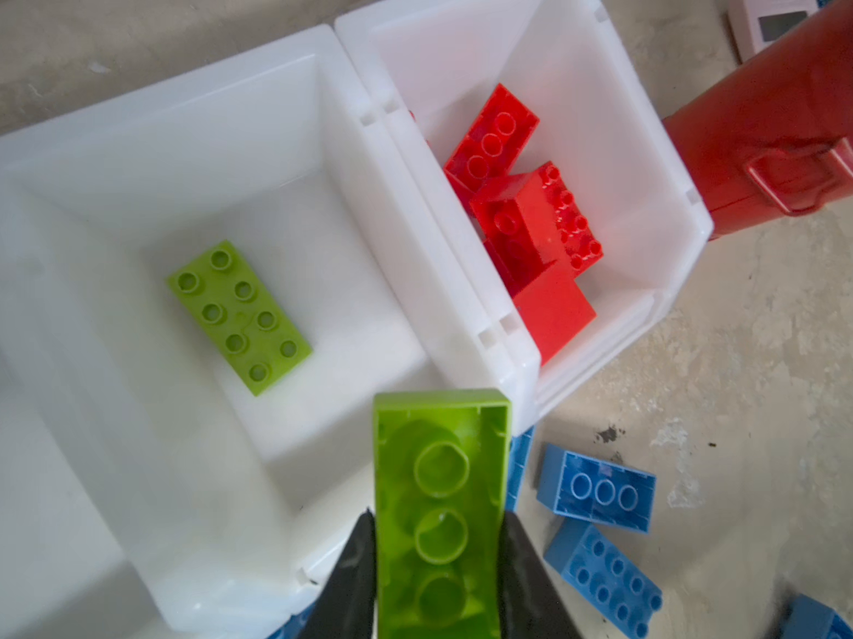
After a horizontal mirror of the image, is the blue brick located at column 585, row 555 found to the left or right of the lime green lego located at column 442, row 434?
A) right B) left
B
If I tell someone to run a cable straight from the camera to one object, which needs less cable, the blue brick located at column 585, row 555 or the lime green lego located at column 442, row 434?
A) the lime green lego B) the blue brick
A
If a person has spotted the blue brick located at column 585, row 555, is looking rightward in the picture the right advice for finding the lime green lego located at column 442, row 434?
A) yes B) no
B
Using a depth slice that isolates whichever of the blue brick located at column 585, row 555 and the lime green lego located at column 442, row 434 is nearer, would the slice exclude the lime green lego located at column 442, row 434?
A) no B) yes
A
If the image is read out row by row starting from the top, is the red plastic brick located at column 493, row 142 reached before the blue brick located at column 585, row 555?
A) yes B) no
A
